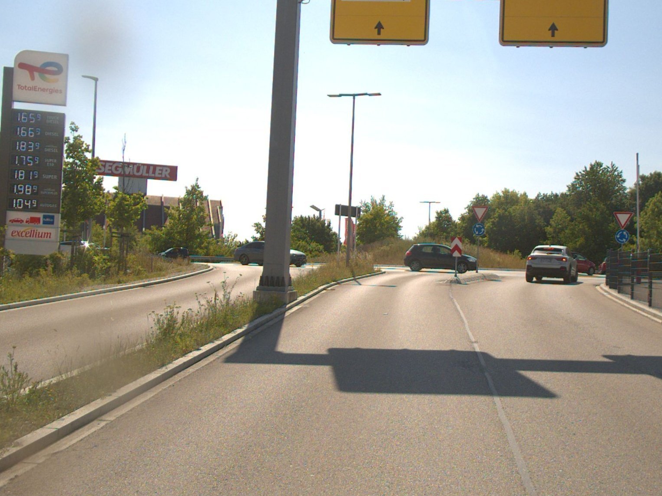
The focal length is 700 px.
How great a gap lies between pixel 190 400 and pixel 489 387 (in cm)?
310

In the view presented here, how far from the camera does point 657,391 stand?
7.32m

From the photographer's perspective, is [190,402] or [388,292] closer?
[190,402]

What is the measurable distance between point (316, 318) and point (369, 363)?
5079mm

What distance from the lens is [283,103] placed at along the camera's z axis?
16.7 metres

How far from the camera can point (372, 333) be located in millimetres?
11802

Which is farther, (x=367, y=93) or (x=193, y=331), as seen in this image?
(x=367, y=93)

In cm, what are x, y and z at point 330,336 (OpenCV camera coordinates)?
(-1, 137, 1145)

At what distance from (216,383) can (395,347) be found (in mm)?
3416

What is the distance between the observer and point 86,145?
83.7 feet

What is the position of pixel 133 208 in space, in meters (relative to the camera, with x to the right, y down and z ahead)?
(-8.20, -1.55, 29.44)

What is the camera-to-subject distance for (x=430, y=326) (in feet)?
41.9

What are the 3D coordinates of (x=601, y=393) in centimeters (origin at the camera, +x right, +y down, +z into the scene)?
(279, 143, 717)

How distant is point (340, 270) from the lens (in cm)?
2812

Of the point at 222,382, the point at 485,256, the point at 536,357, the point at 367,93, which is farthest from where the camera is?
the point at 485,256

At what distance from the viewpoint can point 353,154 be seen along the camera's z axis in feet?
108

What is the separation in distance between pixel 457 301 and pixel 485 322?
4.54 m

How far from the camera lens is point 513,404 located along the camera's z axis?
22.3 feet

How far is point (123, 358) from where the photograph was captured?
8076 millimetres

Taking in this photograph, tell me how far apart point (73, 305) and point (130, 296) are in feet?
8.99

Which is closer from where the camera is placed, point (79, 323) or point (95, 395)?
point (95, 395)

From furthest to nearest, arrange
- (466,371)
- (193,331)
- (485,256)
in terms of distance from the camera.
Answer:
1. (485,256)
2. (193,331)
3. (466,371)

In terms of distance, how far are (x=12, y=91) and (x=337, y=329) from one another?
40.8ft
